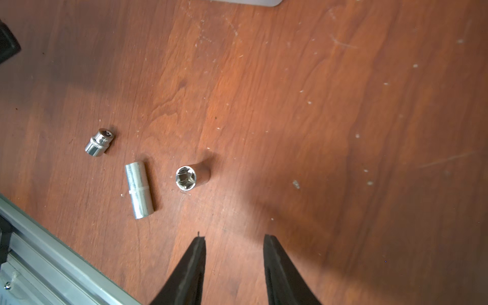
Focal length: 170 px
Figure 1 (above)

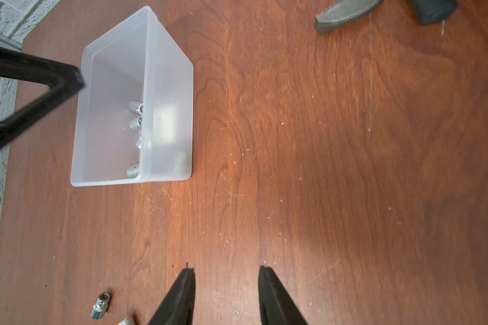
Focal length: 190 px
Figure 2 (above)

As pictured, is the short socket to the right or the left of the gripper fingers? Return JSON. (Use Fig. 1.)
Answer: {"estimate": "left"}
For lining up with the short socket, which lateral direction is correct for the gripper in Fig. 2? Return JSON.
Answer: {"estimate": "left"}
